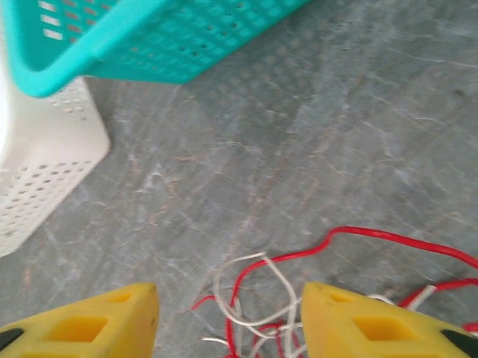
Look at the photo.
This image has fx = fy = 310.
> How far is the white basket at [37, 147] in front of your fingers, counting only the gripper's forward direction (cm)? Tell me briefly.
Around 11.9 cm forward.
> How far is the teal basket at [149, 37] in front of your fingers, counting only the gripper's forward direction (cm)? Tell me briefly.
Around 9.8 cm forward.
> To center the white basket at [37, 147] on the gripper's axis, what sideways and vertical motion is required (cm)? Answer in a sentence.
The move is 12.4 cm to the left and 0.5 cm up.
